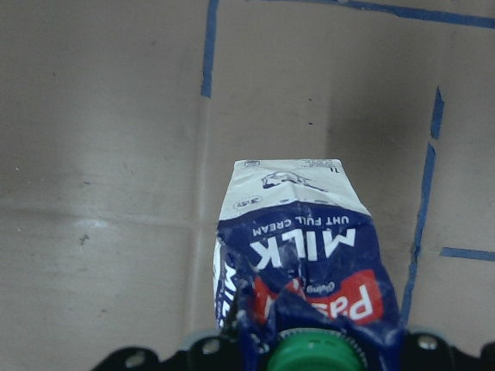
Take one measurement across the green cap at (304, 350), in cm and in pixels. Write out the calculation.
True span ~ 2.3 cm
Opposite edges: (275, 350), (354, 350)
Apparent span = 354 - 275 = 79 px
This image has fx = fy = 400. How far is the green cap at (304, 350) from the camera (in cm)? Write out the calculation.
Distance = focal length * true span / apparent span = 400 * 2.3 / 79 = 11.6 cm
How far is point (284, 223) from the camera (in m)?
0.16
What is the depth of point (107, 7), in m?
0.38
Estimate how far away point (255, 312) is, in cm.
12.3
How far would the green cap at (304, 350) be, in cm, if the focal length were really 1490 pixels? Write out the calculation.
Distance = focal length * true span / apparent span = 1490 * 2.3 / 79 = 43.4 cm
